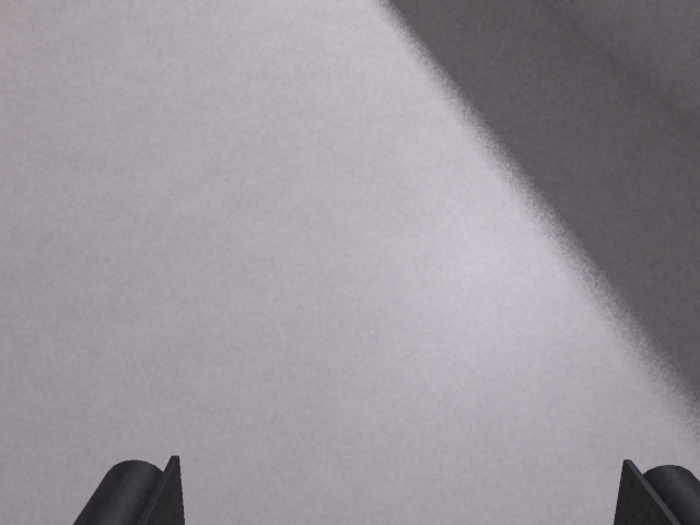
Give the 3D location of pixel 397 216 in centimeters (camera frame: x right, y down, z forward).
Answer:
(5.0, -4.9, 60.1)

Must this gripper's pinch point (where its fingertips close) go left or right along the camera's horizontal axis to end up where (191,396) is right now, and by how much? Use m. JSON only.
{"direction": "left", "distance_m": 0.136}

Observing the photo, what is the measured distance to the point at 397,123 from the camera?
71.6cm

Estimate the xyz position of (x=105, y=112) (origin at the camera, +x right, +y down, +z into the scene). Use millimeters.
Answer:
(-312, -192, 733)

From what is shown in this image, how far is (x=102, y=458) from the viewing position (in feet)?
1.389

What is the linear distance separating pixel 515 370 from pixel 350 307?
151mm

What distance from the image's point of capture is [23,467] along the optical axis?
1.375 ft

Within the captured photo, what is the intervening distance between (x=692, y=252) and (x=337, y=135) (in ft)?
1.326

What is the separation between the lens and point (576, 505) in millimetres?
400

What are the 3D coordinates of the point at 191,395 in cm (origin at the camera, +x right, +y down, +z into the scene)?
(-12.6, 10.6, 45.9)

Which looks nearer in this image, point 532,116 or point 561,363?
point 561,363

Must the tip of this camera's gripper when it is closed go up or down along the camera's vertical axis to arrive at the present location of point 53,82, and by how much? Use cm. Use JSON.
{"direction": "up", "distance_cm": 29.1}

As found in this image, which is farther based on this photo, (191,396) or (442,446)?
(191,396)

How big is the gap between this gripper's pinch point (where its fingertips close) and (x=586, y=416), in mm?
383

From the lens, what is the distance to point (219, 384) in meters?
0.466

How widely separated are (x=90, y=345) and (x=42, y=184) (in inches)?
9.64

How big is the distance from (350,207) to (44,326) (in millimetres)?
311

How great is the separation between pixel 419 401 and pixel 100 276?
32.1 centimetres

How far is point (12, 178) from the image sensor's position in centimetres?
64.3

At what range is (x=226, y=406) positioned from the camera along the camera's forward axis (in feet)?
1.484

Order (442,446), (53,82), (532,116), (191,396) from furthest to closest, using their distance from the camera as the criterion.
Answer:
(53,82) → (532,116) → (191,396) → (442,446)

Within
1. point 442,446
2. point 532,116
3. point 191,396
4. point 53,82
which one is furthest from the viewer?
point 53,82

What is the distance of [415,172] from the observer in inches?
25.60

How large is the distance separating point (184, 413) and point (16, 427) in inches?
4.99

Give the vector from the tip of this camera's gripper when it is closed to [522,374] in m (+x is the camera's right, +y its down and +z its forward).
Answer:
(0.132, 0.046, 0.358)

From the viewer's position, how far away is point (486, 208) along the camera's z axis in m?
0.609
